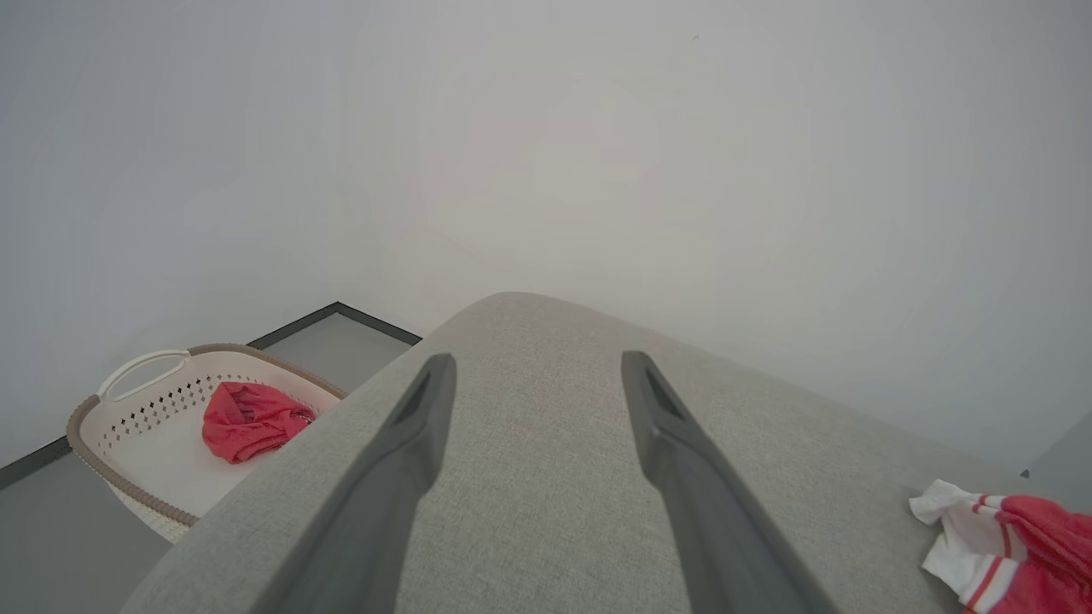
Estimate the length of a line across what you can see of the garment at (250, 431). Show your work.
True span ≈ 11.7 cm
Edges: (235, 463), (272, 388)
Span in pixels = sqrt((272 - 235)^2 + (463 - 388)^2) = 84 px
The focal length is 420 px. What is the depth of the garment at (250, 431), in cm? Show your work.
Depth = focal length * true span / span in pixels = 420 * 11.7 / 84 = 58.5 cm
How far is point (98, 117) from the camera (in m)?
0.476
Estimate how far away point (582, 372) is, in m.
0.407
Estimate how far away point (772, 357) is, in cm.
71.6
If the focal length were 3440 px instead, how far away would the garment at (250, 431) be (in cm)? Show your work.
Depth = focal length * true span / span in pixels = 3440 * 11.7 / 84 = 479.1 cm
